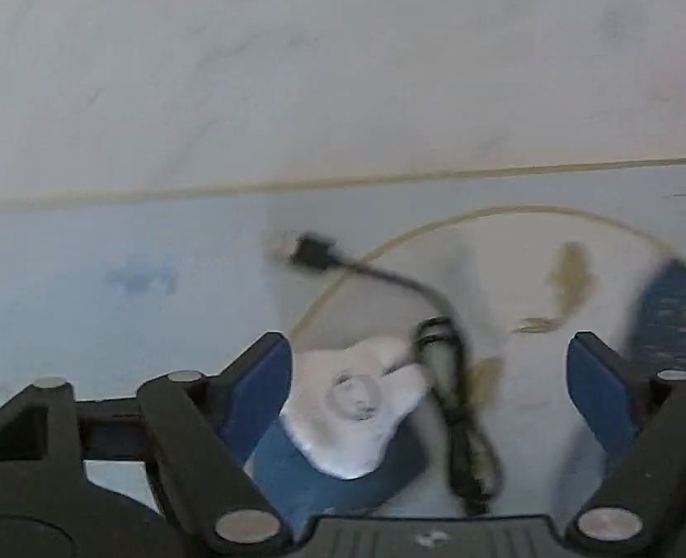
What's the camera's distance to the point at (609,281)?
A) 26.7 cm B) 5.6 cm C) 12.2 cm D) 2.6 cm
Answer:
A)
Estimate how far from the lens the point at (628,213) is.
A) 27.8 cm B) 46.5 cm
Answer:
A)
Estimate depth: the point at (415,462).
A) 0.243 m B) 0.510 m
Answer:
A)
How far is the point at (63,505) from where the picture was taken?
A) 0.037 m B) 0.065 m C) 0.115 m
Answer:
B)
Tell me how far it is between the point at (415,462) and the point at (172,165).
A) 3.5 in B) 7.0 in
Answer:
B)
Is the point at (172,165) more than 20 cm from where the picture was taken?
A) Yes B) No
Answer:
A)
